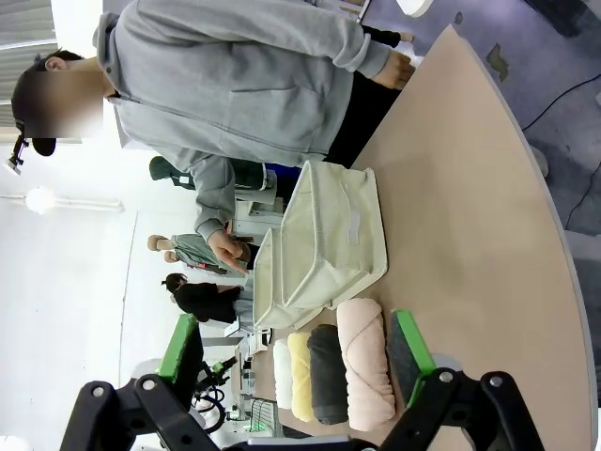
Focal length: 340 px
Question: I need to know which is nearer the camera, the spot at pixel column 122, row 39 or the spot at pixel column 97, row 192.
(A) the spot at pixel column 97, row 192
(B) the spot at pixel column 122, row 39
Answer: B

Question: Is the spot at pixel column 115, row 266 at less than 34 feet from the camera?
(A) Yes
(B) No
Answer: A

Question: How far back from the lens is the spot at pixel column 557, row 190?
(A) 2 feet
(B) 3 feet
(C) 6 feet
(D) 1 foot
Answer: B

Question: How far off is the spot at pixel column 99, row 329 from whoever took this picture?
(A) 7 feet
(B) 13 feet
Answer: B

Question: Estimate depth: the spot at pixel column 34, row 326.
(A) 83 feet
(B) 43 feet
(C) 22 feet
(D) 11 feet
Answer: D

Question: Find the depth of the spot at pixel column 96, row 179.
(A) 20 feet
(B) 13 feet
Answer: B

